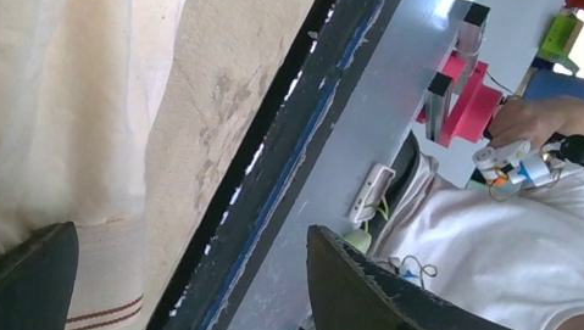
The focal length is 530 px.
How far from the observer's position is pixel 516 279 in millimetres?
1077

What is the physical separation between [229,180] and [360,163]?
0.302 metres

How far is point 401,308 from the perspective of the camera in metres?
0.090

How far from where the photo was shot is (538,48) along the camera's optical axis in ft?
7.462

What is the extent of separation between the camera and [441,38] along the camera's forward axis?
0.673 meters

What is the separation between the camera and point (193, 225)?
265 mm

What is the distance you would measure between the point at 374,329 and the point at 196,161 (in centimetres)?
15.8

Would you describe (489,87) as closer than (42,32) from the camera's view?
No

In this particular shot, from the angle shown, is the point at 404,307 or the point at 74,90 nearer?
the point at 404,307

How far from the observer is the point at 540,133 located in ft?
3.071

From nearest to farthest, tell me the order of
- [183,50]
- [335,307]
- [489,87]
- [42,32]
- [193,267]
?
1. [42,32]
2. [335,307]
3. [183,50]
4. [193,267]
5. [489,87]

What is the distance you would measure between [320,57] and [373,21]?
6.4 cm

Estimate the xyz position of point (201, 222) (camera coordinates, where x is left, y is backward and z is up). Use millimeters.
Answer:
(50, -285, -31)

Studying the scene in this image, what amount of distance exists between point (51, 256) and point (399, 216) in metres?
1.044

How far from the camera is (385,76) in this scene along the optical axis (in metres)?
0.478

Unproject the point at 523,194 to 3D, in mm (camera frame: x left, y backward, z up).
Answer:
(-456, -1130, -57)

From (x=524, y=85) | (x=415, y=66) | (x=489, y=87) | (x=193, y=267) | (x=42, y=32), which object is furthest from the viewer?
(x=524, y=85)

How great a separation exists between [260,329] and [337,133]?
0.713 ft

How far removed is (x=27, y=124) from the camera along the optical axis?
0.331ft

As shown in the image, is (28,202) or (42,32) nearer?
(42,32)

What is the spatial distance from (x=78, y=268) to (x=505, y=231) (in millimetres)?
1075

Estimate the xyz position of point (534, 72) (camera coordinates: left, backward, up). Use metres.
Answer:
(-1.042, -2.446, 0.408)

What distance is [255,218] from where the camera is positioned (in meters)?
0.343
